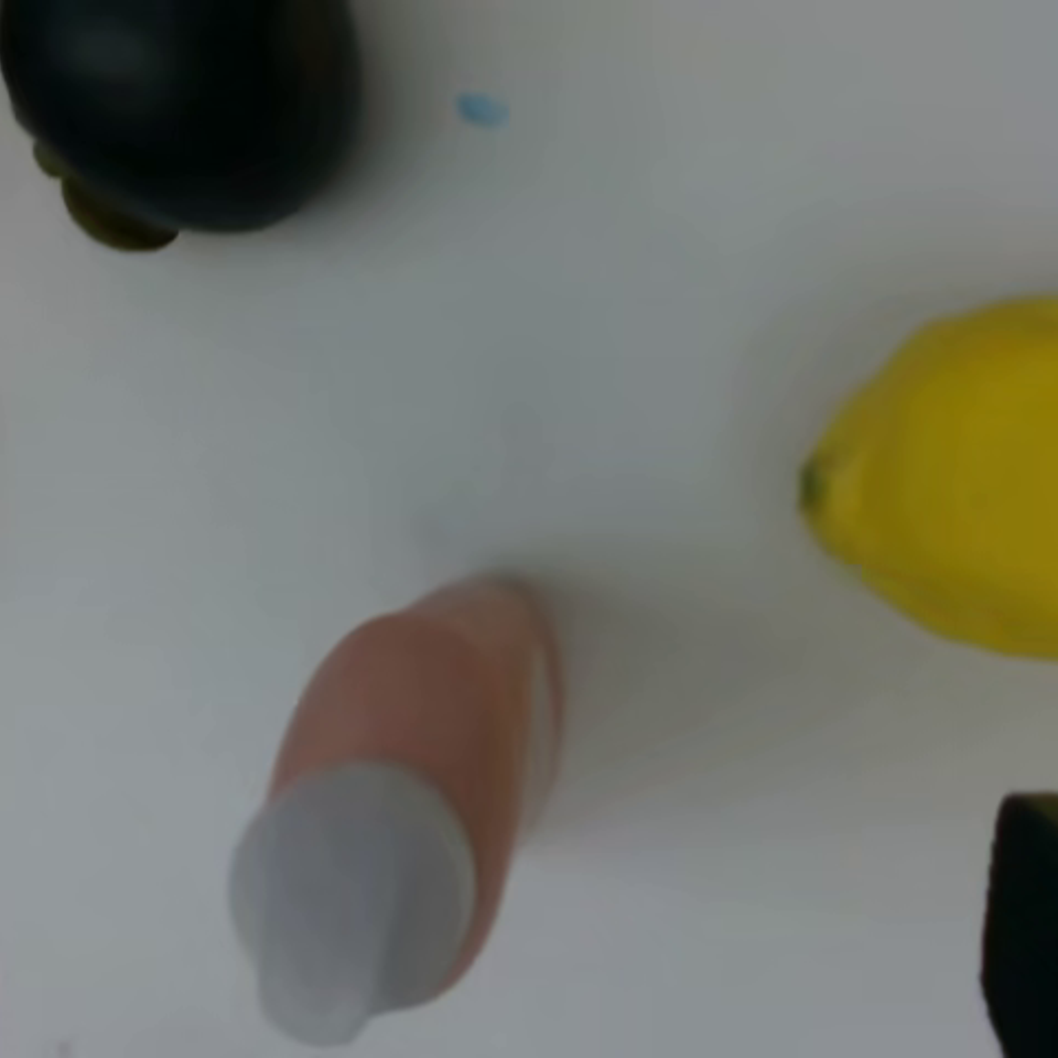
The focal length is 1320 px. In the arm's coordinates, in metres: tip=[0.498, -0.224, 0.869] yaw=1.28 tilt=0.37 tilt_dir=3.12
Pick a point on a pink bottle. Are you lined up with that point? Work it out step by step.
Pink bottle: pixel (393, 816)
Spot straight below the gripper: (522, 735)
Error right in the picture ≈ -0.014 m
Error up in the picture ≈ -0.003 m
Picture right, in the arm's axes = (cos(yaw), sin(yaw)) = (cos(1.28), sin(1.28)) = (0.287, 0.958)
Picture up, in the arm's axes = (-sin(yaw), cos(yaw)) = (-0.958, 0.287)
Move = error right × picture right + error up × picture up = -0.014 × (0.287, 0.958) + (-0.003) × (-0.958, 0.287) = (-0.001, -0.014) m
Goal = tip + move = (0.498, -0.224) + (-0.001, -0.014) = (0.497, -0.238) m
Distance to move = √((-0.001)² + (-0.014)²) = 0.014 m
Lined up (within 0.02 m)? 0.014 < 0.02, so yes
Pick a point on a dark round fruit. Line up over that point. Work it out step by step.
Dark round fruit: pixel (175, 113)
Spot straight below the gripper: (522, 735)
Error right in the picture ≈ -0.055 m
Error up in the picture ≈ 0.095 m
Picture right, in the arm's axes = (cos(yaw), sin(yaw)) = (cos(1.28), sin(1.28)) = (0.287, 0.958)
Picture up, in the arm's axes = (-sin(yaw), cos(yaw)) = (-0.958, 0.287)
Move = error right × picture right + error up × picture up = -0.055 × (0.287, 0.958) + 0.095 × (-0.958, 0.287) = (-0.107, -0.025) m
Goal = tip + move = (0.498, -0.224) + (-0.107, -0.025) = (0.391, -0.249) m
Distance to move = √((-0.107)² + (-0.025)²) = 0.110 m
Lined up already (within 0.02 m)? 0.110 ≥ 0.02, so no
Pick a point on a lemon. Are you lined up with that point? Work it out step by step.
Lemon: pixel (1003, 472)
Spot straight below the gripper: (522, 735)
Error right in the picture ≈ 0.073 m
Error up in the picture ≈ 0.038 m
Picture right, in the arm's axes = (cos(yaw), sin(yaw)) = (cos(1.28), sin(1.28)) = (0.287, 0.958)
Picture up, in the arm's axes = (-sin(yaw), cos(yaw)) = (-0.958, 0.287)
Move = error right × picture right + error up × picture up = 0.073 × (0.287, 0.958) + 0.038 × (-0.958, 0.287) = (-0.015, 0.081) m
Goal = tip + move = (0.498, -0.224) + (-0.015, 0.081) = (0.483, -0.143) m
Distance to move = √((-0.015)² + 0.081²) = 0.082 m
Lined up (within 0.02 m)? 0.082 ≥ 0.02, so no
